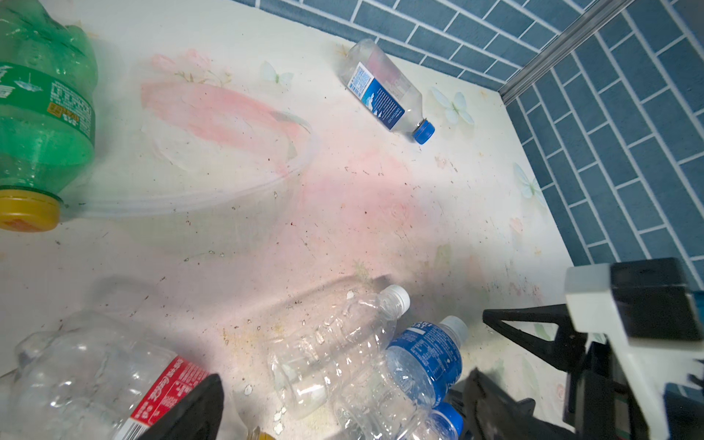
Q: Is the green bottle located at (47, 57) farther from the gripper's fingertips than 20 cm, taking the shortest straight path? Format: JSON
A: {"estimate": true}
Q: depth check: moving the white bottle located at (370, 74) to the green bottle located at (47, 57), does it go closer to the camera or farther from it? Format: JSON
A: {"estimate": "closer"}
Q: In terms of the image's left and right, which way does the white bottle located at (370, 74) go to reach the green bottle located at (47, 57)? Format: JSON
A: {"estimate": "left"}
Q: down or up in the image to bring the gripper closer to the white bottle located at (370, 74)? Format: JSON
A: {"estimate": "up"}
